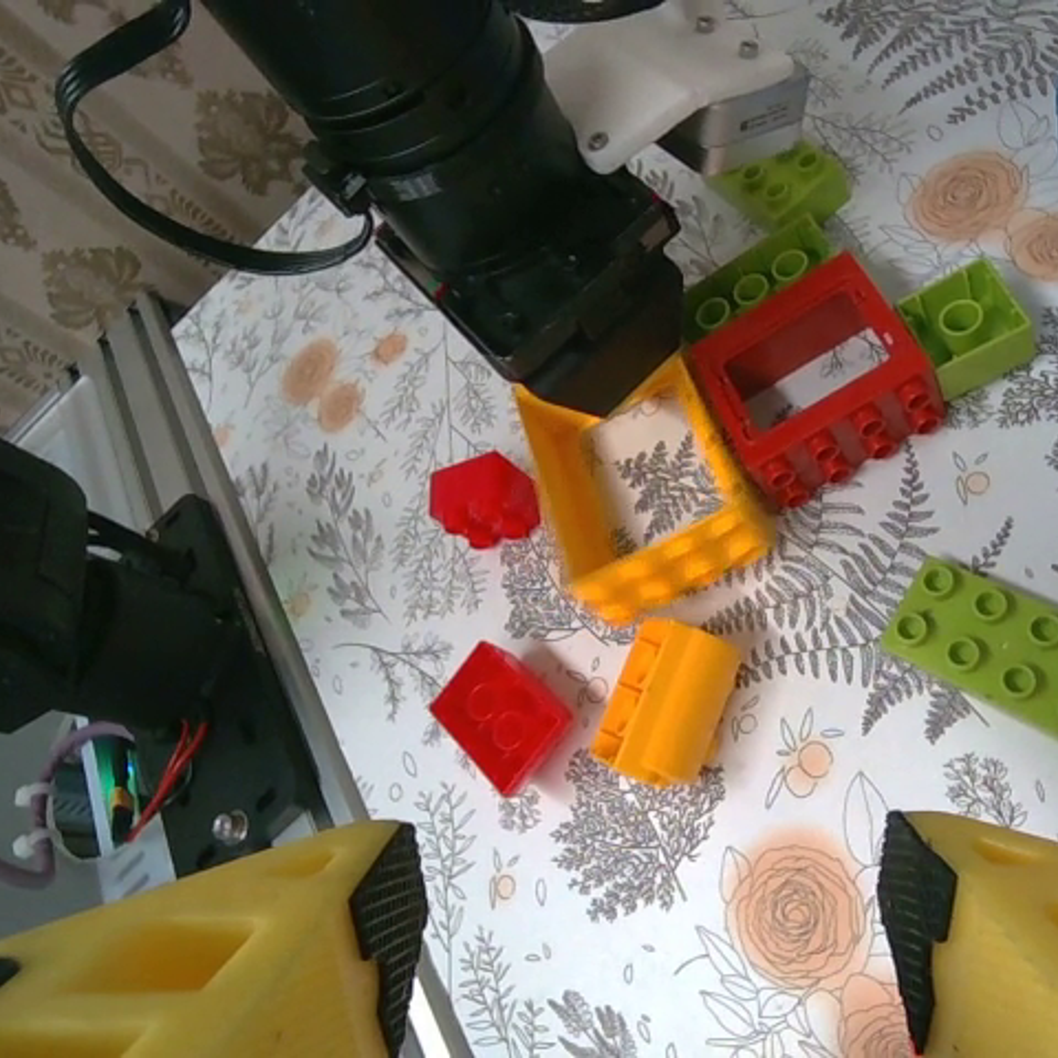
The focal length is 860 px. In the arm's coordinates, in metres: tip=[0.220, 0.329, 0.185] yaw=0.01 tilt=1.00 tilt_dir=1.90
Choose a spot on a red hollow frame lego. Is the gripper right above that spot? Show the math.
Red hollow frame lego: pixel (814, 450)
Going straight down, the gripper lands at: (927, 925)
Gap right in the image ≈ -0.007 m
Gap up in the image ≈ 0.134 m
Image right, in the arm's axes = (cos(yaw), sin(yaw)) = (cos(0.01), sin(0.01)) = (1.000, 0.010)
Image up, in the arm's axes = (-sin(yaw), cos(yaw)) = (-0.010, 1.000)
Move = gap right × image right + gap up × image up = -0.007 × (1.000, 0.010) + 0.134 × (-0.010, 1.000) = (-0.008, 0.134) m
Target = tip + move = (0.220, 0.329) + (-0.008, 0.134) = (0.212, 0.463) m
Length of the move = √((-0.008)² + 0.134²) = 0.134 m
Lined up (within 0.02 m)? 0.134 ≥ 0.02, so no
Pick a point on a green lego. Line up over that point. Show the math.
Green lego: pixel (1043, 662)
Going straight down, the gripper lands at: (927, 925)
Gap right in the image ≈ 0.043 m
Gap up in the image ≈ 0.063 m
Image right, in the arm's axes = (cos(yaw), sin(yaw)) = (cos(0.01), sin(0.01)) = (1.000, 0.010)
Image up, in the arm's axes = (-sin(yaw), cos(yaw)) = (-0.010, 1.000)
Move = gap right × image right + gap up × image up = 0.043 × (1.000, 0.010) + 0.063 × (-0.010, 1.000) = (0.042, 0.063) m
Target = tip + move = (0.220, 0.329) + (0.042, 0.063) = (0.262, 0.392) m
Length of the move = √(0.042² + 0.063²) = 0.076 m
Lined up before moving (within 0.02 m)? 0.076 ≥ 0.02, so no
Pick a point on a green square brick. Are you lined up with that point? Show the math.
Green square brick: pixel (799, 181)
Going straight down, the gripper lands at: (927, 925)
Gap right in the image ≈ 0.000 m
Gap up in the image ≈ 0.257 m
Image right, in the arm's axes = (cos(yaw), sin(yaw)) = (cos(0.01), sin(0.01)) = (1.000, 0.010)
Image up, in the arm's axes = (-sin(yaw), cos(yaw)) = (-0.010, 1.000)
Move = gap right × image right + gap up × image up = 0.000 × (1.000, 0.010) + 0.257 × (-0.010, 1.000) = (-0.003, 0.257) m
Target = tip + move = (0.220, 0.329) + (-0.003, 0.257) = (0.217, 0.586) m
Length of the move = √((-0.003)² + 0.257²) = 0.257 m
Lined up (within 0.02 m)? 0.257 ≥ 0.02, so no
